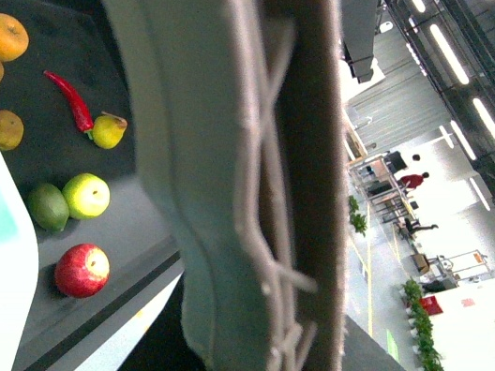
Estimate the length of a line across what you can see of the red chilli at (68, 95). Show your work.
Real size ≈ 13.0 cm
Endpoints: (55, 74), (91, 131)
Size in pixels = √((91 − 55)² + (131 − 74)²) = 67 px
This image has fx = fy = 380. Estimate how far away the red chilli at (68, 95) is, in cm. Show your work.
Distance = focal length × real size ÷ size in pixels = 380 × 13.0 ÷ 67 = 73.7 cm
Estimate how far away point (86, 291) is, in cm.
51.4
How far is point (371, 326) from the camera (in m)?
0.064
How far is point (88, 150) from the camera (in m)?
0.716
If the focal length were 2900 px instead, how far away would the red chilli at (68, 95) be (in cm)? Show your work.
Distance = focal length × real size ÷ size in pixels = 2900 × 13.0 ÷ 67 = 562.7 cm
